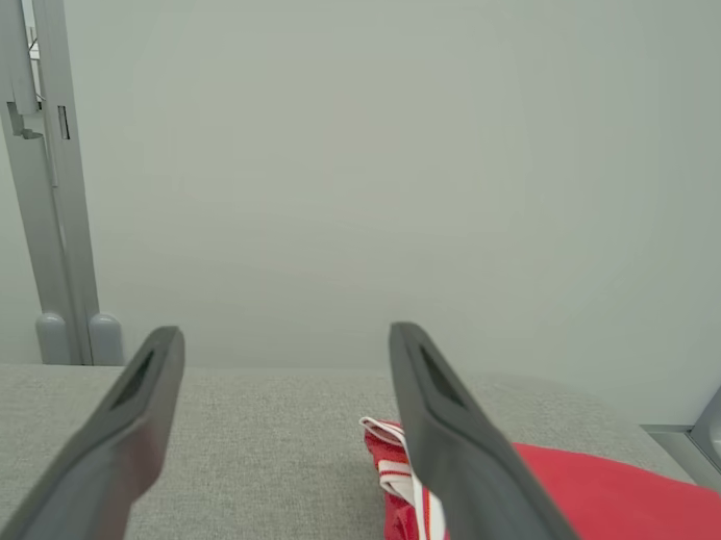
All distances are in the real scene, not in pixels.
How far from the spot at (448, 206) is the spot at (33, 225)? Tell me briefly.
Roughly 49.6 centimetres.
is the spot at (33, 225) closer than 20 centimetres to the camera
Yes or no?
No
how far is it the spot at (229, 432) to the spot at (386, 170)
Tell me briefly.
It comes to 37.7 centimetres.
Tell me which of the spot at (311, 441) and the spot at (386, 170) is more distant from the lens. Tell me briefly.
The spot at (386, 170), it's more distant.
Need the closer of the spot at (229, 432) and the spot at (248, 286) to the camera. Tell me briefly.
The spot at (229, 432) is nearer.
